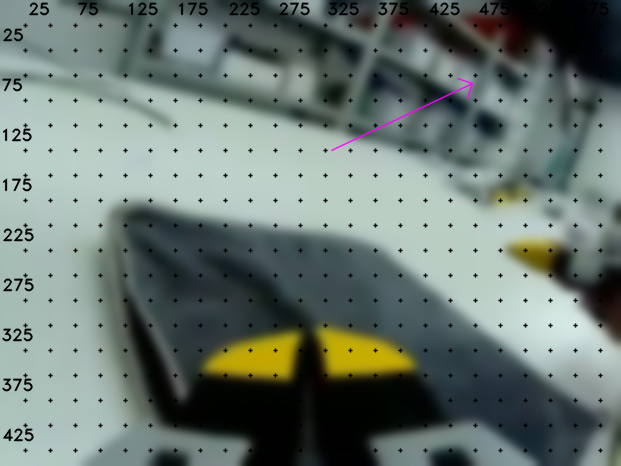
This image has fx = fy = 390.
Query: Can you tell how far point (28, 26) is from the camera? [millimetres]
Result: 1955 millimetres
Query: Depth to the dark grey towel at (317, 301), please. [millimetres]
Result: 329 millimetres
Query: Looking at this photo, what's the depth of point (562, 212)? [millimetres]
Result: 1508 millimetres
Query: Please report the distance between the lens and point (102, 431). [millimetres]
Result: 160 millimetres
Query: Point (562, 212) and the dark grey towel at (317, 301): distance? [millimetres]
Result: 1640 millimetres
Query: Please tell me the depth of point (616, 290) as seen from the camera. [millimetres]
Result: 301 millimetres
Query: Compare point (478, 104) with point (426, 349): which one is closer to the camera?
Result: point (426, 349)
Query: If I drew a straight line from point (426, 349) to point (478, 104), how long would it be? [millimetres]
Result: 4122 millimetres
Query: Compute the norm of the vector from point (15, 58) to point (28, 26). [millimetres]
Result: 2019 millimetres
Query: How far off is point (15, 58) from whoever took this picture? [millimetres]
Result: 715 millimetres
